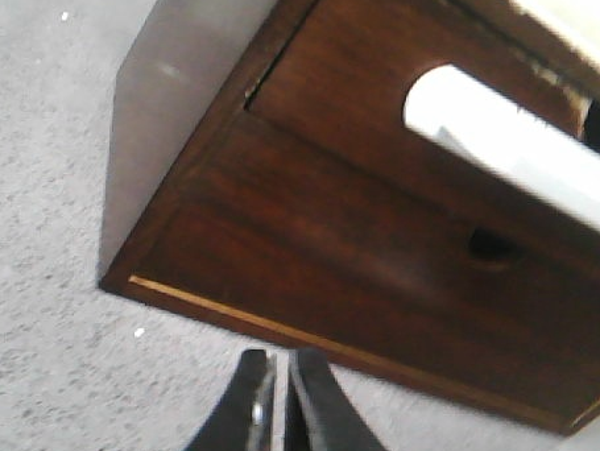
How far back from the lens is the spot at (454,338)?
37.5 centimeters.

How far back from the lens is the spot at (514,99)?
29.0 centimeters.

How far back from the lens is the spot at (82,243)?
34.3 centimeters.

